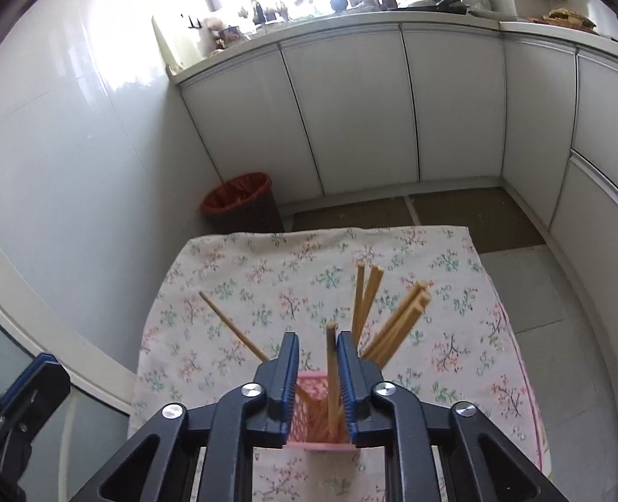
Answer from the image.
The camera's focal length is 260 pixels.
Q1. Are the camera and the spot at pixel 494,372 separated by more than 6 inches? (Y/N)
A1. Y

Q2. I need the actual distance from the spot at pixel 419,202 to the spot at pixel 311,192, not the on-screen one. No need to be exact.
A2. approx 18 inches

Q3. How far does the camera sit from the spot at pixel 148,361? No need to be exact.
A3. Estimated at 15 inches.

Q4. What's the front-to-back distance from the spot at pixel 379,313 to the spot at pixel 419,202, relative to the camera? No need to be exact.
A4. Roughly 26 inches.

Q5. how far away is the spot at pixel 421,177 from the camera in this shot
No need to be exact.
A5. Maybe 38 inches.

